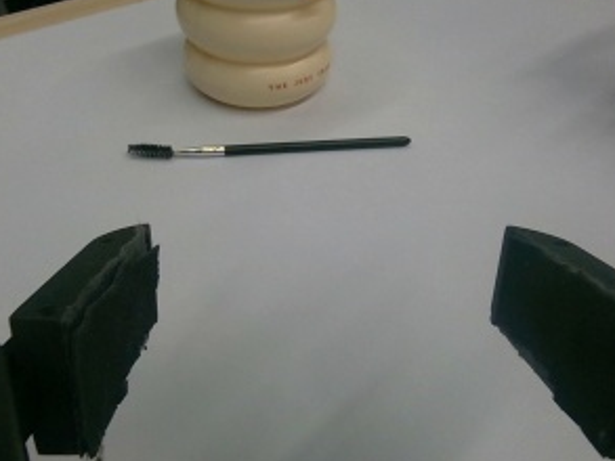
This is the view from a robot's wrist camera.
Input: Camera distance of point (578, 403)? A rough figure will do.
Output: 79 mm
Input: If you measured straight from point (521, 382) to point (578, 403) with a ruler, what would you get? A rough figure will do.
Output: 121 mm
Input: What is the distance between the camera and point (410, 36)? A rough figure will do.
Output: 392 mm
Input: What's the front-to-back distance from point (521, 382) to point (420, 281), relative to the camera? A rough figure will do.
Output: 30 mm
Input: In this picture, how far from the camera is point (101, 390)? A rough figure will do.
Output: 71 mm
